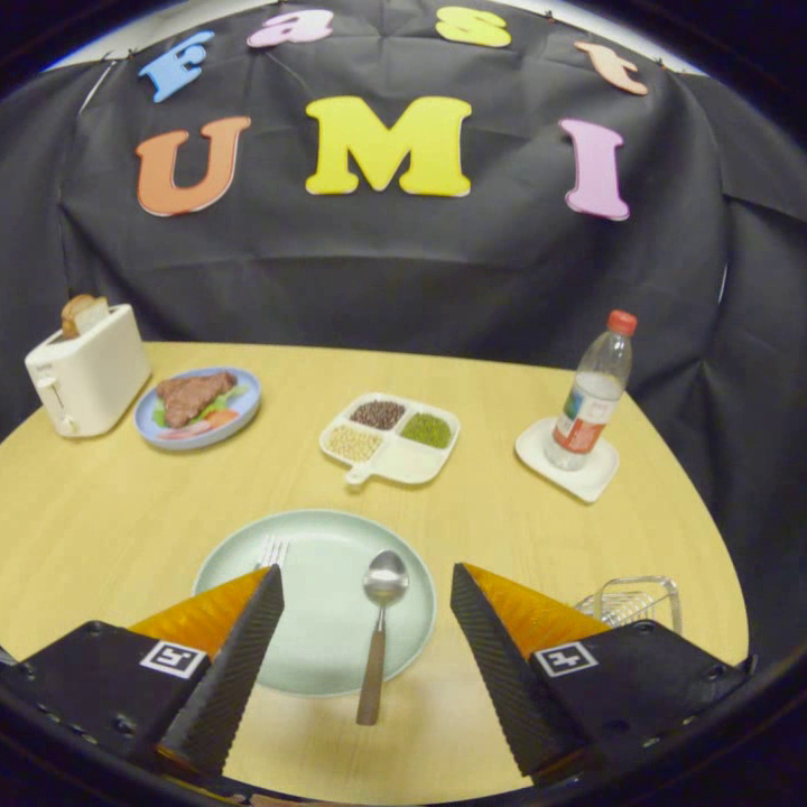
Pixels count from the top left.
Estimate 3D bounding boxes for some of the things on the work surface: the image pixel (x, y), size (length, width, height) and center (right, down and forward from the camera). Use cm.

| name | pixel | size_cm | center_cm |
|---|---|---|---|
| white divided dish | [398, 458] | [16.0, 11.4, 1.9] | [-1.8, 6.4, 43.8] |

